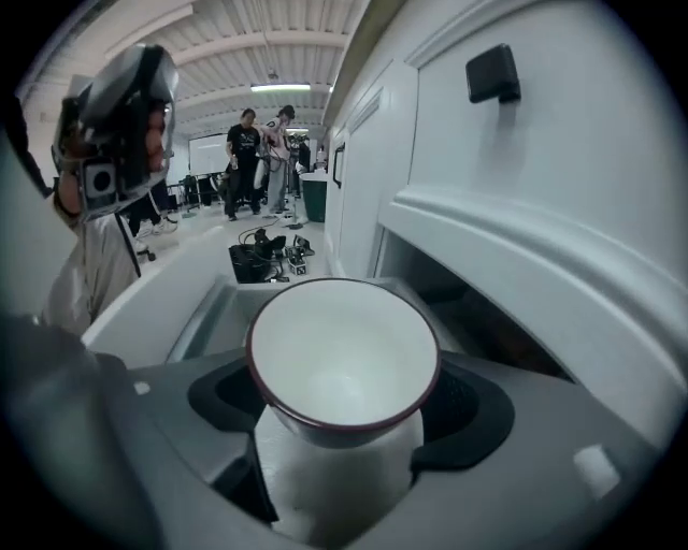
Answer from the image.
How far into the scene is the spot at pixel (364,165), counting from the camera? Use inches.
10.0
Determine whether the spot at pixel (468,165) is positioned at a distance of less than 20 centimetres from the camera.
Yes.
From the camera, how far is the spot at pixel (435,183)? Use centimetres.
11.3
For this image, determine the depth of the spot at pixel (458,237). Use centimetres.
8.7
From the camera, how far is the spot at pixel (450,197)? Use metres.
0.097
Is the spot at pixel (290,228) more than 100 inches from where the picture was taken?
No.
